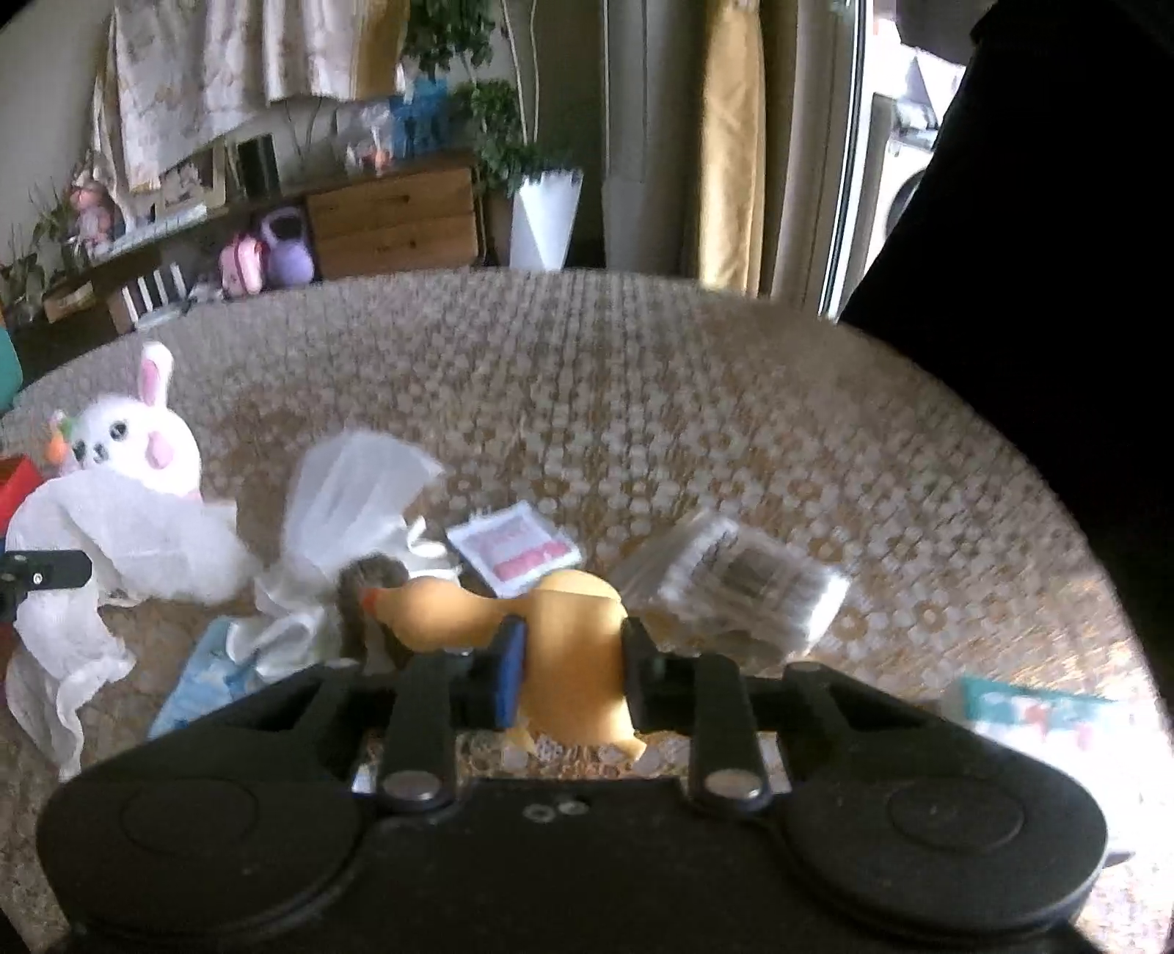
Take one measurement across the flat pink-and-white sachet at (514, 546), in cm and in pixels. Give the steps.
Physical size ≈ 4.7 cm
Endpoints: (471, 568), (555, 526)
Size in pixels = √((555 - 471)² + (568 - 526)²) = 94 px
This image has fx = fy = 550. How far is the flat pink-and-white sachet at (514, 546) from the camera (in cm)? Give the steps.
Depth = focal length · physical size / size in pixels = 550 · 4.7 / 94 = 27.5 cm
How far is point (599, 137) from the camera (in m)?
1.461
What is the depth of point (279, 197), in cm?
134.0
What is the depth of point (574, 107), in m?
1.386
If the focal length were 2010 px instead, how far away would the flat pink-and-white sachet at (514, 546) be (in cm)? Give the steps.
Depth = focal length · physical size / size in pixels = 2010 · 4.7 / 94 = 100.5 cm
